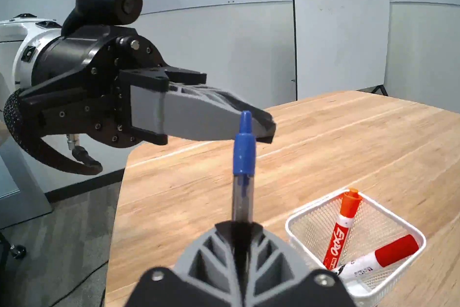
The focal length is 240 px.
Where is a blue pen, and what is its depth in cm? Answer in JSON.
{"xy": [243, 170], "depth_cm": 11.2}
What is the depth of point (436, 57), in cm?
200.3
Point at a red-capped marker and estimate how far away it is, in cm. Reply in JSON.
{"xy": [386, 255], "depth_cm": 19.5}
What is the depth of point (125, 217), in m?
0.421
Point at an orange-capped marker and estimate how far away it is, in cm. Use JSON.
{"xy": [344, 224], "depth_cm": 23.9}
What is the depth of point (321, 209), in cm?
23.8
